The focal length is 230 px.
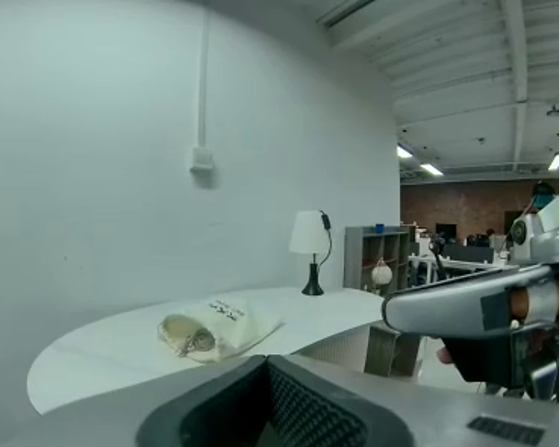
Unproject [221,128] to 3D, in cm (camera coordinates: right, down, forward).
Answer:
(-25.3, -43.3, 97.7)

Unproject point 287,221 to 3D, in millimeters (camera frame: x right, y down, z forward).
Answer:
(41, -9, 1212)

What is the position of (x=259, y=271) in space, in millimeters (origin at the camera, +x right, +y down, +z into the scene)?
(-96, 238, 1097)

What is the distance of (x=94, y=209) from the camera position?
66.1cm

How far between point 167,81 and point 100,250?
726mm

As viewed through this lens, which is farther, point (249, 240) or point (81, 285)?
point (249, 240)

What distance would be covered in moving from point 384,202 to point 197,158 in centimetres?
162.2

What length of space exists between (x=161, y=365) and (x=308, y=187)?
44.28 inches

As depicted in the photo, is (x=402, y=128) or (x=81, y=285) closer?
(x=81, y=285)

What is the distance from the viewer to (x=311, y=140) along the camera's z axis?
1.337 meters

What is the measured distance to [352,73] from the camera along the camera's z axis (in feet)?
5.483

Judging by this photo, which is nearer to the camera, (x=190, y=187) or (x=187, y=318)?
(x=187, y=318)

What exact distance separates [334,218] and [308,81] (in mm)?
892

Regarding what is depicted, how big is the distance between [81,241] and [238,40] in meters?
1.194

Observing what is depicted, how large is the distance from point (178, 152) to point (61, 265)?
1.995ft

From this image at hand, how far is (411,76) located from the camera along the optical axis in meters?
2.085

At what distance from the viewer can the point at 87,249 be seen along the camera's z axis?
63.9 centimetres

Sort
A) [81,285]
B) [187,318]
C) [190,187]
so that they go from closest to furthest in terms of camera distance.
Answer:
[187,318]
[81,285]
[190,187]

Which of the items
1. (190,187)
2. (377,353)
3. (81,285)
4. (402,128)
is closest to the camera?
(81,285)

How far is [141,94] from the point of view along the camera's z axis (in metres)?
0.756

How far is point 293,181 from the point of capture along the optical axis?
1238mm

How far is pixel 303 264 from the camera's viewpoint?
4.228 ft

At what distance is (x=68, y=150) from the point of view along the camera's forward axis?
599mm
